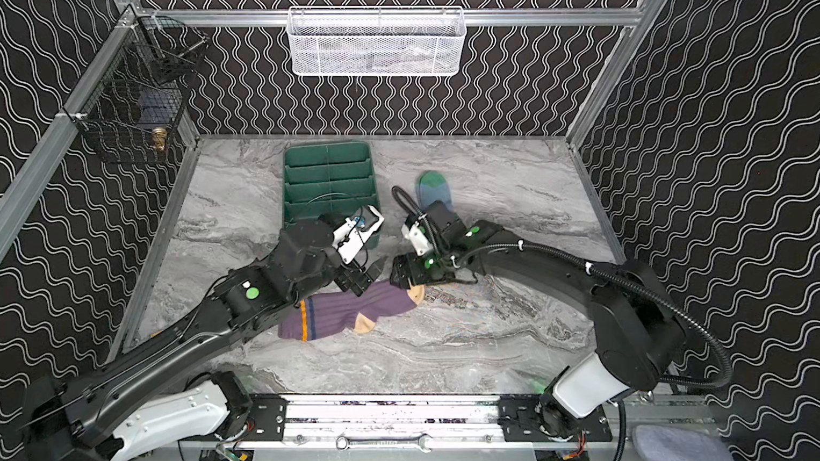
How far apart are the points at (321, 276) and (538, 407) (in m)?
0.517
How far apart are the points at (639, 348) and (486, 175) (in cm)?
72.5
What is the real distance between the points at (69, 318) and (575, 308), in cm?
86.6
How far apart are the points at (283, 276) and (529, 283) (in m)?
0.339
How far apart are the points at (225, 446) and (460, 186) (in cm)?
80.3
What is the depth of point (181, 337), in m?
0.465
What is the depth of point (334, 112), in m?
1.204
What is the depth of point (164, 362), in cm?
44.8
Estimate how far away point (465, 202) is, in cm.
108.5
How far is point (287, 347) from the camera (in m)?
0.849
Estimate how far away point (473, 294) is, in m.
0.924
